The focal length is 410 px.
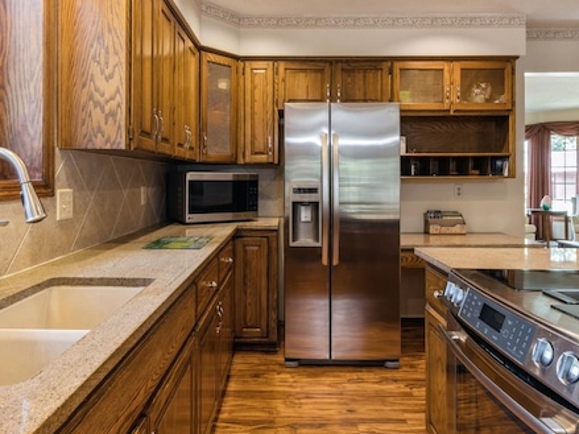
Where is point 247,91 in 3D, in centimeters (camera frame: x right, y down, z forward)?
(-35, -103, 329)

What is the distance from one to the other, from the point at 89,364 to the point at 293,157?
217cm

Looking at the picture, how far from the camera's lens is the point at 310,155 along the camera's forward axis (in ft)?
9.02

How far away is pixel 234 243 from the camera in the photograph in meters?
2.95

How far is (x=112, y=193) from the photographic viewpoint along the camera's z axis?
7.24 feet

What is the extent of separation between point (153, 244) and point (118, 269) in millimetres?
573

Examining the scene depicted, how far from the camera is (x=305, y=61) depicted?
329cm

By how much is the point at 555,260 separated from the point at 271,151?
2162mm

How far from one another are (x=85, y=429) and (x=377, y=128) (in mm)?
2404

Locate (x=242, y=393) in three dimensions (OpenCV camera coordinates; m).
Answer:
(-0.28, 1.05, 2.50)

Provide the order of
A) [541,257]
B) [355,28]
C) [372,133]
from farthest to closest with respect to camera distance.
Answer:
[355,28], [372,133], [541,257]

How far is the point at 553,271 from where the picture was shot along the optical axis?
1465 millimetres

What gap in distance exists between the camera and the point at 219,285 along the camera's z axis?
223 cm

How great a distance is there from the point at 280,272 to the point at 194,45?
6.64 feet

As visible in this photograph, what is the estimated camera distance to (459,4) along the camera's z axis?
10.0ft

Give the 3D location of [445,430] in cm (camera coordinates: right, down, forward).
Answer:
(64, 87, 175)

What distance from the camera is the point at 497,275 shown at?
4.63ft

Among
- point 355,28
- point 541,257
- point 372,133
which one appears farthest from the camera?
point 355,28

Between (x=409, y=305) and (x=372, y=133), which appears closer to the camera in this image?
(x=372, y=133)

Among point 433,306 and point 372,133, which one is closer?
point 433,306

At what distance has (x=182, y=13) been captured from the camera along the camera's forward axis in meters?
2.52

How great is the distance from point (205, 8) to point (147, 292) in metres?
2.60

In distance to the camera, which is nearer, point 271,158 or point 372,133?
point 372,133
